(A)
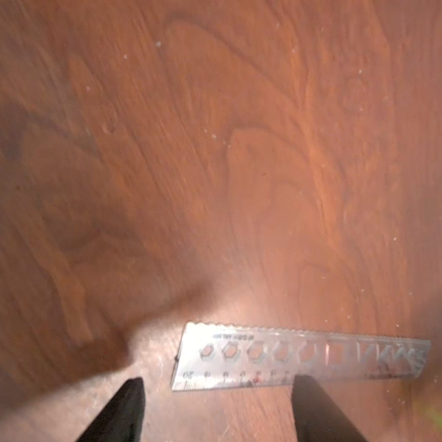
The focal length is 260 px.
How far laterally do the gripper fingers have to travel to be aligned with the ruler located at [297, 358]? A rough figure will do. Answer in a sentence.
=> The lateral shift required before the jaws line up with the ruler located at [297, 358] is 0.04 m to the right.
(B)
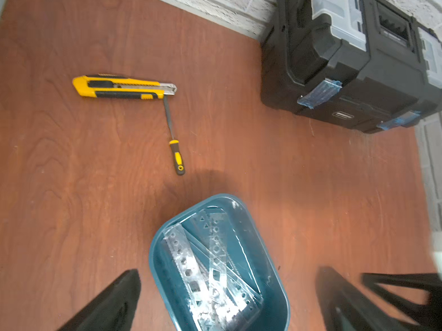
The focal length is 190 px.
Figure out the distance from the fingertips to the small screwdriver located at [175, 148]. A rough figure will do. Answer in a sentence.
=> Right now, the small screwdriver located at [175, 148] is 0.28 m from the gripper tips.
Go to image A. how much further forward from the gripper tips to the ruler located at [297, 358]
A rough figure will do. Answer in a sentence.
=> Measured along the approach axis, the fingertips are short of the ruler located at [297, 358] by 0.04 m.
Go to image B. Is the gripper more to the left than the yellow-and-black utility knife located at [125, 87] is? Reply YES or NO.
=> NO
